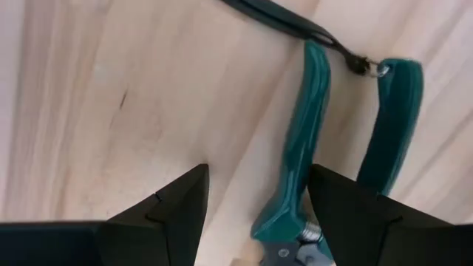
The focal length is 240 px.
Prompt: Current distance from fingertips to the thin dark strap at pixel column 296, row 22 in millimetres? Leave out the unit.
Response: 65

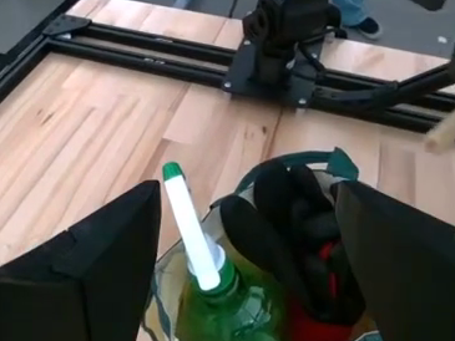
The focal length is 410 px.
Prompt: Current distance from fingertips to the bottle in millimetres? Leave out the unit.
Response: 215

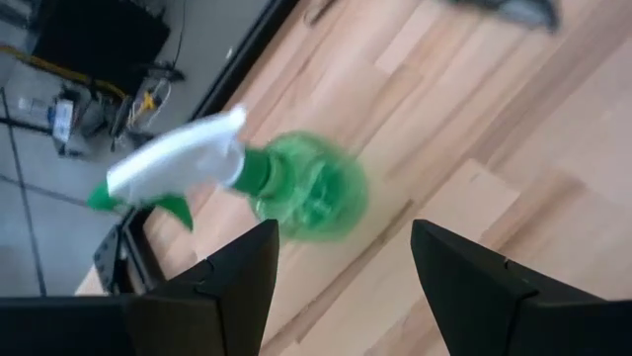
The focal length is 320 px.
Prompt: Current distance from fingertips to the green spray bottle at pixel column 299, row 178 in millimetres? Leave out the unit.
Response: 120

